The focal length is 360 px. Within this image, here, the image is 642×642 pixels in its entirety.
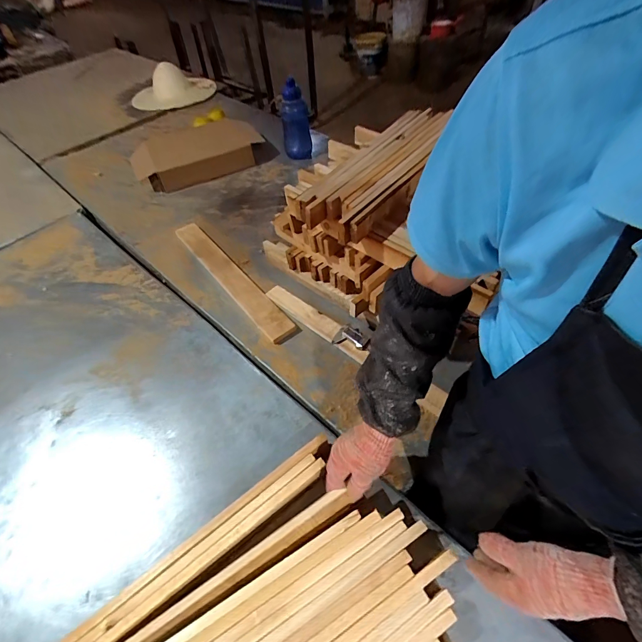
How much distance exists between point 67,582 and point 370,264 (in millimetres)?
759

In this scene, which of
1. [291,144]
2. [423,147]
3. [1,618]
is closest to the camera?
[1,618]

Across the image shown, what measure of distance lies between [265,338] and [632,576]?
2.273ft

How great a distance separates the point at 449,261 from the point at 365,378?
24.7 cm

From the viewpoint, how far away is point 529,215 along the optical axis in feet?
0.768

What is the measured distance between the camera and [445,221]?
31.8 centimetres

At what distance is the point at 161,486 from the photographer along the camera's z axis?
659 millimetres

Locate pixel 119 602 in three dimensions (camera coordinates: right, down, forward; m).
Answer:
(-0.289, 0.403, 0.517)

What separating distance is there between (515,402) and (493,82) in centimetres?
24.8

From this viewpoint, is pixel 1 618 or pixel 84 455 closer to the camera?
pixel 1 618

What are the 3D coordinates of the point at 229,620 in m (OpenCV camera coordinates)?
(-0.125, 0.408, 0.491)

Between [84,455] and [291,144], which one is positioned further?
[291,144]

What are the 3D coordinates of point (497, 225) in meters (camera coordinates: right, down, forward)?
(0.126, -0.068, 0.256)

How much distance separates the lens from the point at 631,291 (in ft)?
0.668

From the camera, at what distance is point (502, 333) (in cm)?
36.9

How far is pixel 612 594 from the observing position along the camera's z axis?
1.158 feet

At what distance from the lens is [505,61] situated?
0.726 feet

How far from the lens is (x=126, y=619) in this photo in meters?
0.501

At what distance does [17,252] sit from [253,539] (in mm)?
1130

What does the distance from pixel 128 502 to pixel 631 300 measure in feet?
2.523

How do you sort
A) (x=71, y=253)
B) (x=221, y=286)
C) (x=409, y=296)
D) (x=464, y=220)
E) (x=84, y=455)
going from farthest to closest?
1. (x=71, y=253)
2. (x=221, y=286)
3. (x=84, y=455)
4. (x=409, y=296)
5. (x=464, y=220)

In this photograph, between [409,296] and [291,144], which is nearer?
[409,296]

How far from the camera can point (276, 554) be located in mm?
545
